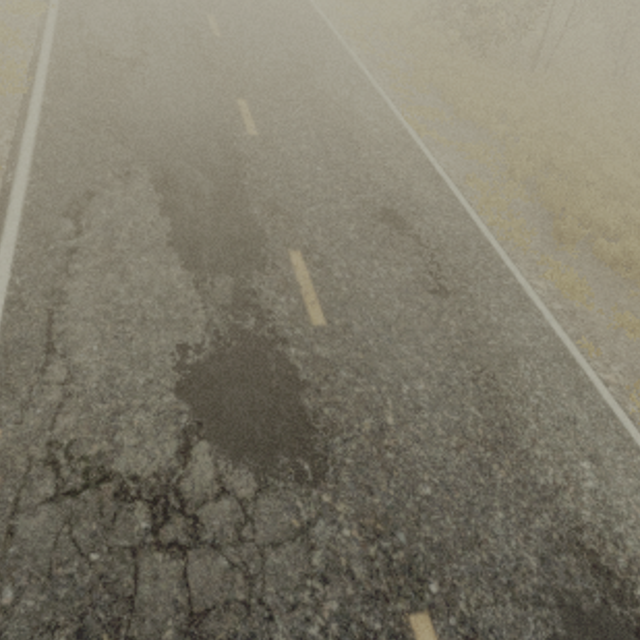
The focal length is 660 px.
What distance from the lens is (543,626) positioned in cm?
598

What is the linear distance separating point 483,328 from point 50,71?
363 inches

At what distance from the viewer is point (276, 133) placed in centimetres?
1192

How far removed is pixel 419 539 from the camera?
20.8 ft

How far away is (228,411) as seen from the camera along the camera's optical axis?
697 centimetres

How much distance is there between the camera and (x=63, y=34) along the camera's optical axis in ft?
44.3

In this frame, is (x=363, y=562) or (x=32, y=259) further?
(x=32, y=259)

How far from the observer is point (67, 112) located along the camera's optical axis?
11.0 meters

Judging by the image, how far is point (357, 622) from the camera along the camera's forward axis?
5658mm

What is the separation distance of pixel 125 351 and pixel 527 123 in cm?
1122

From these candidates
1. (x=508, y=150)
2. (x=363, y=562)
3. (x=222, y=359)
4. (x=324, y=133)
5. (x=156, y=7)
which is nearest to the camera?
(x=363, y=562)

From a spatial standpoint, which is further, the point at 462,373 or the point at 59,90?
the point at 59,90

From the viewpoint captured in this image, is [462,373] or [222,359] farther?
[462,373]

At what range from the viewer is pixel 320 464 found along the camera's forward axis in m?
6.70

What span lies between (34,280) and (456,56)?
1353 centimetres

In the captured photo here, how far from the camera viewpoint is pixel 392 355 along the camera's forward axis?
8111 millimetres

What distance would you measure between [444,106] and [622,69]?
8649 mm

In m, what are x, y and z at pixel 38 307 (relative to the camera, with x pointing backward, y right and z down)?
(-7.58, -3.15, -0.18)

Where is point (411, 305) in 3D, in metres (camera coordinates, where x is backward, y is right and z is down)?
(-8.94, 1.24, -0.24)

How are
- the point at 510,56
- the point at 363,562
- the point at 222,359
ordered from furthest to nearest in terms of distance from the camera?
1. the point at 510,56
2. the point at 222,359
3. the point at 363,562

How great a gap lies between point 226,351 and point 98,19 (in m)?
10.7

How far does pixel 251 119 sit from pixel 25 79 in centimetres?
416

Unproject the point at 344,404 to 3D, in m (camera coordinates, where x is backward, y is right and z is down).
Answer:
(-7.34, 0.28, 0.88)
